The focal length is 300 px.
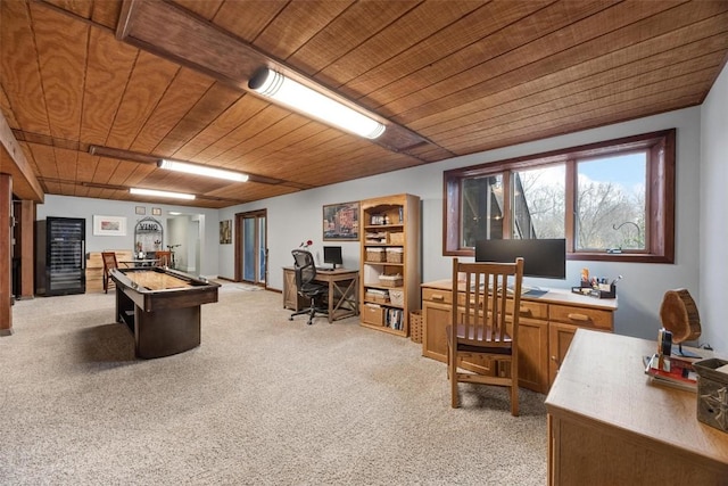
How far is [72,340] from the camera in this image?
354 cm

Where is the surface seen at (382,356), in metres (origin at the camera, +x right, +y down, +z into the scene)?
(0.20, 1.20, 3.16)

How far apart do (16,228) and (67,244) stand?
0.83 metres

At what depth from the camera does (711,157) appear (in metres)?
2.07

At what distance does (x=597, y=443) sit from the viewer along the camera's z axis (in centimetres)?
89

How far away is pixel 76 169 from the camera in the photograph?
442 centimetres

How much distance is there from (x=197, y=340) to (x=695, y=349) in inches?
159

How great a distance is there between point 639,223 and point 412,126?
223cm

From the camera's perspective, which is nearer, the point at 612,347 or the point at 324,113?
the point at 612,347

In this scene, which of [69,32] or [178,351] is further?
[178,351]

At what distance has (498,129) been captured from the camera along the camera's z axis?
2.88m

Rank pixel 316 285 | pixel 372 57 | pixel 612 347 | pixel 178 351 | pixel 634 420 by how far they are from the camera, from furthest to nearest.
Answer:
pixel 316 285
pixel 178 351
pixel 372 57
pixel 612 347
pixel 634 420

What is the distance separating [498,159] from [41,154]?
18.1 feet

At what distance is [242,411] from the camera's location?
2127mm

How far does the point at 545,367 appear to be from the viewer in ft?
7.88

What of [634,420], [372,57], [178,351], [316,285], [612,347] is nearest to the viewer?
[634,420]

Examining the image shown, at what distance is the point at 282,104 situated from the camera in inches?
90.8

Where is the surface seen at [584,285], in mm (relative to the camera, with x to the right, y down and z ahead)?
(1990, 380, 2719)

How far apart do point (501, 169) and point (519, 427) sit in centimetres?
260

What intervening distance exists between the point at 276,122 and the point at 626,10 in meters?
2.38

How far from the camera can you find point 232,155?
374cm

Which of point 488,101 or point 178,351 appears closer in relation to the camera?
point 488,101

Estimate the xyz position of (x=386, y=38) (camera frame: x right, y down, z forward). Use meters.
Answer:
(0.12, -1.09, 1.60)
